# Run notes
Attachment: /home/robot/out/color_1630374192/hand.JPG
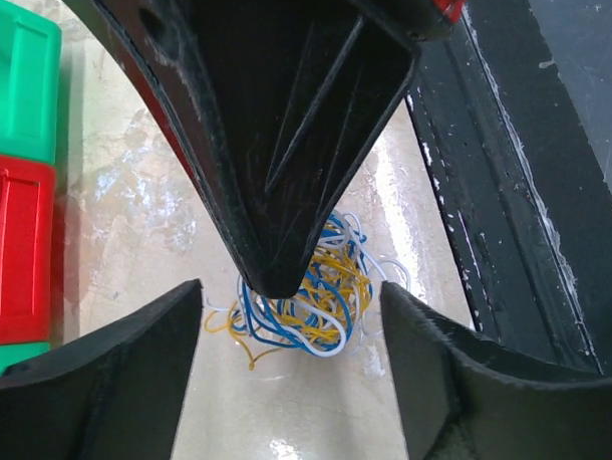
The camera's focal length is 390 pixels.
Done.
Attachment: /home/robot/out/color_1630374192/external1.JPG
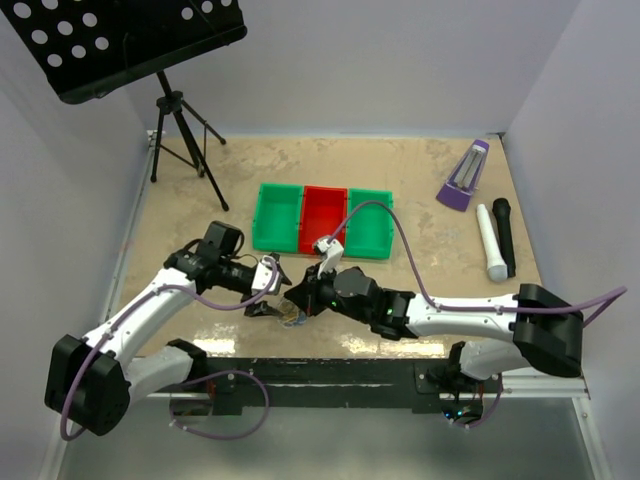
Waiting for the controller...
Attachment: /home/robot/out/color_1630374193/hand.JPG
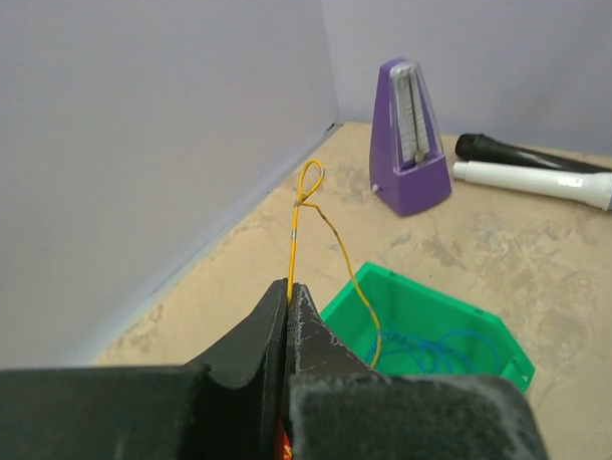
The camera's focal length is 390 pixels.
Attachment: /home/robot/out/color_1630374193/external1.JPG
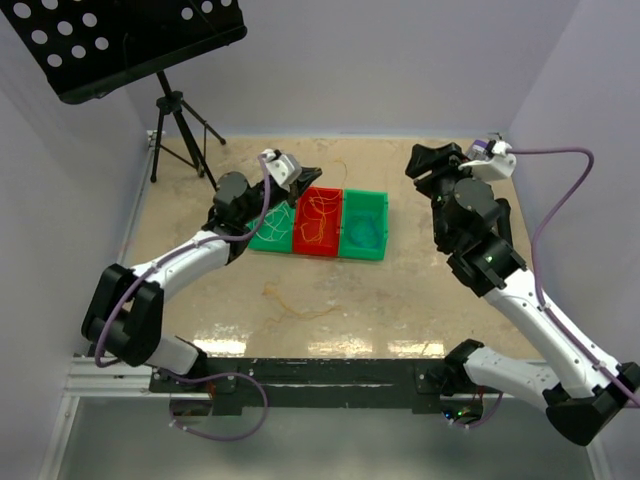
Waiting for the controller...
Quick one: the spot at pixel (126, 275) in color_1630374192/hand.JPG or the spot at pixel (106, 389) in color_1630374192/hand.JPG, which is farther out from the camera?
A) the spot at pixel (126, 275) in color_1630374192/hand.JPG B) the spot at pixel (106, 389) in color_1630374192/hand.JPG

A

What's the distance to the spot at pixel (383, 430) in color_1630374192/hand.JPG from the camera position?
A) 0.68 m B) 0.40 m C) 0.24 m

C

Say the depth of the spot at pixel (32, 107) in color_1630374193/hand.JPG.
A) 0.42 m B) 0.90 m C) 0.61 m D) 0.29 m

A

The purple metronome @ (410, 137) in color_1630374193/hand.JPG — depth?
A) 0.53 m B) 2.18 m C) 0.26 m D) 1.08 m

A

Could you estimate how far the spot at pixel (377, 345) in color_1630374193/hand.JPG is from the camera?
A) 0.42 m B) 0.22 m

A

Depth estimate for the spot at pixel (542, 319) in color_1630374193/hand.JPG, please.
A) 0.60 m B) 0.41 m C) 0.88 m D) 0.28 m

B

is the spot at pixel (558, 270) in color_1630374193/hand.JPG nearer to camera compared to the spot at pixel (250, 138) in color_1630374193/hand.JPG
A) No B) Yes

B

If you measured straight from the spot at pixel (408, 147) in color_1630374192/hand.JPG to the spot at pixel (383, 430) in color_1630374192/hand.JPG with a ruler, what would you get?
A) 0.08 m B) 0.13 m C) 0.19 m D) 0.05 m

C

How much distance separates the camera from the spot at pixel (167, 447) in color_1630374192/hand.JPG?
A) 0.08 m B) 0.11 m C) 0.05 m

B

